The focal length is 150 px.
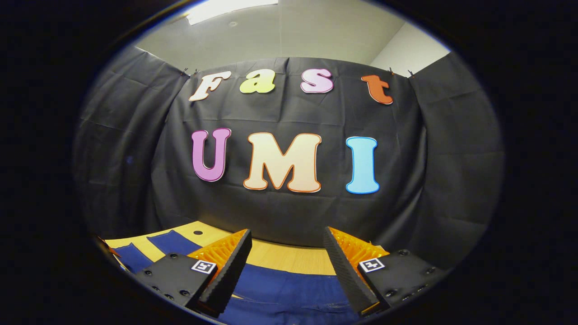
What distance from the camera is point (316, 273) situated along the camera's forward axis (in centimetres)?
42.1

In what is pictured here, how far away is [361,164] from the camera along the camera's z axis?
0.657m

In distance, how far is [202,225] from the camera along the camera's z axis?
2.399 ft

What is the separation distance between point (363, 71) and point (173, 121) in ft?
4.965

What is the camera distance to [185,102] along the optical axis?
2.676 ft

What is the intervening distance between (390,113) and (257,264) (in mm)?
1150

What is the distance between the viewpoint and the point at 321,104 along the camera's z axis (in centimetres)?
73.4

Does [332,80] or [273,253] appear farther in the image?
[332,80]

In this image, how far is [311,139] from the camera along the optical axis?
700 millimetres

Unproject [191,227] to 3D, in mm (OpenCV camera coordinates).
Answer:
(-592, 422, 651)

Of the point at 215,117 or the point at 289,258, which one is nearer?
the point at 289,258

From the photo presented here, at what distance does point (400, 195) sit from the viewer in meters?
0.636

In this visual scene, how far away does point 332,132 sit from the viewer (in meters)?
0.701

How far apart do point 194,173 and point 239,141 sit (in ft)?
1.187

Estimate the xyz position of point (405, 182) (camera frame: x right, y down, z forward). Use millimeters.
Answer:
(664, 108, 636)

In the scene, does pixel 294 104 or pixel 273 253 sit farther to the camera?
pixel 294 104

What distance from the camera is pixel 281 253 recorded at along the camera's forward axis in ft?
1.888

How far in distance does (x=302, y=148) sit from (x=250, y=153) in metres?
0.266

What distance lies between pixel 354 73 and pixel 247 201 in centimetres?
117.8

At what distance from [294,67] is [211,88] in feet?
2.069

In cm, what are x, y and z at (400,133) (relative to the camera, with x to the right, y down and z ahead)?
(66.4, -21.9, 66.2)
